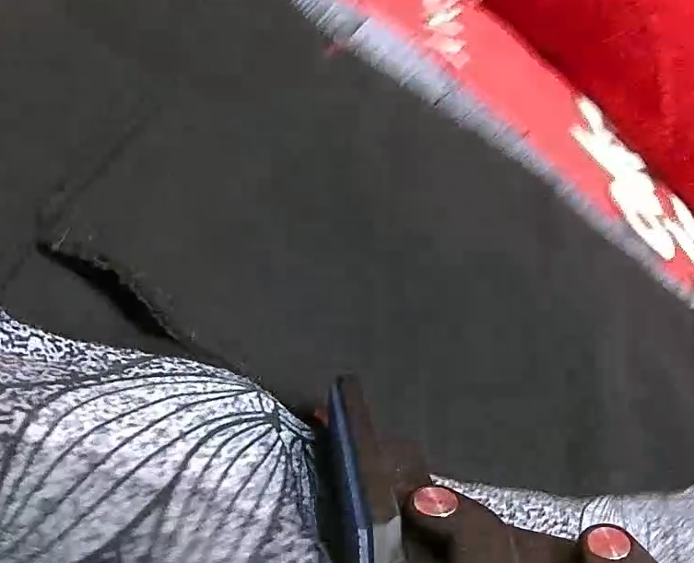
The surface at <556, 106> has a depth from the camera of 50.2 cm.
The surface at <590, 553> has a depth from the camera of 7.2 cm.
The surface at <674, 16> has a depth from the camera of 49.2 cm.
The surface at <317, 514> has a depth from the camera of 8.6 cm.
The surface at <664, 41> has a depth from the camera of 51.2 cm.
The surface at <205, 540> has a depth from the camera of 6.8 cm.
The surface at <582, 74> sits 56.9 cm from the camera.
